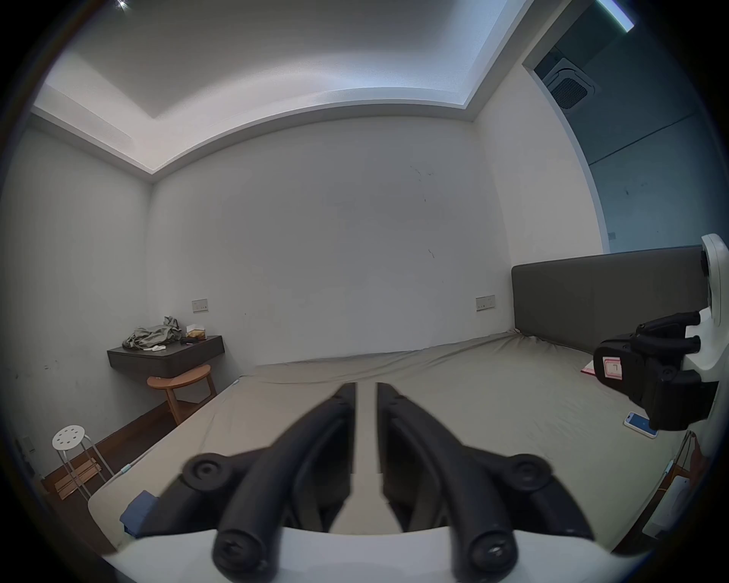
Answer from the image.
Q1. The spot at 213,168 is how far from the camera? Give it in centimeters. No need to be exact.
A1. 139 cm

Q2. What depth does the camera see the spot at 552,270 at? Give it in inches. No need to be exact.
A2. 38 in

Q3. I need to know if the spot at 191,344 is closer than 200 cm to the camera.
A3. Yes

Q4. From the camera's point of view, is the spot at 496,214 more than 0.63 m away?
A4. Yes

